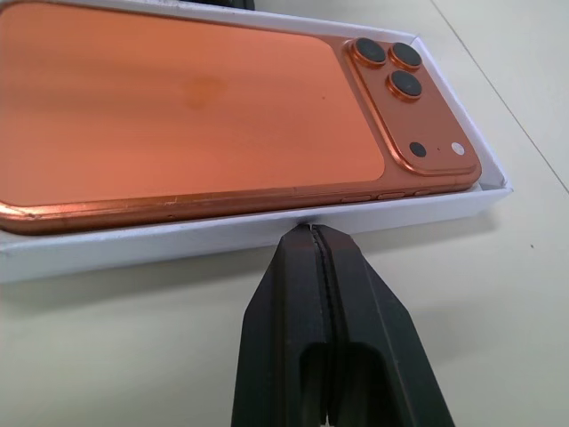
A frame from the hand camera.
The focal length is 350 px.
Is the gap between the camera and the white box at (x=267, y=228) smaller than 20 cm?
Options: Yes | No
Yes
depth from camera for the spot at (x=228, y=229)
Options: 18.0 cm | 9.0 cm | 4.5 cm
9.0 cm
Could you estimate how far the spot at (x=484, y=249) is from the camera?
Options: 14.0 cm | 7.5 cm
14.0 cm
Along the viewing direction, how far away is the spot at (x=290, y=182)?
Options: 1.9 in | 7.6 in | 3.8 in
3.8 in
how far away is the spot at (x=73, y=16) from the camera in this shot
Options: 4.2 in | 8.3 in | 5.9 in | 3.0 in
4.2 in
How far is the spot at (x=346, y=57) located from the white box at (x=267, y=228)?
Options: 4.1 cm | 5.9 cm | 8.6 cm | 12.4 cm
8.6 cm
